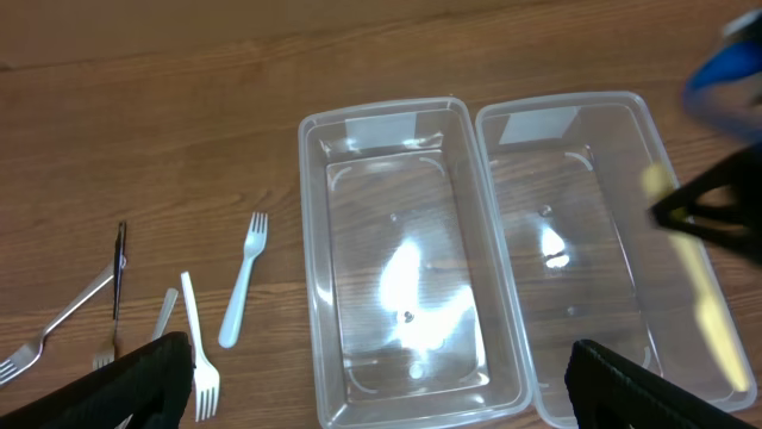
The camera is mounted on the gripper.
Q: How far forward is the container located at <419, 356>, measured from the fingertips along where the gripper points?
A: 246mm
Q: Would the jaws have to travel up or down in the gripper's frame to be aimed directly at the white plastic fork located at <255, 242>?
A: down
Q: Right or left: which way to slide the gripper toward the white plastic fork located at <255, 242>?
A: left
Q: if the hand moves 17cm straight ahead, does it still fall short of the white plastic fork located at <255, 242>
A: yes
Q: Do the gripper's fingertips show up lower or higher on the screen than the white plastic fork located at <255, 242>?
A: lower
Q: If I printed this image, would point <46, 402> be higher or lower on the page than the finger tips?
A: lower
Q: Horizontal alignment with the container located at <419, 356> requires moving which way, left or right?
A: right
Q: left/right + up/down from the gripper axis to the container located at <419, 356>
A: right 42mm; down 258mm
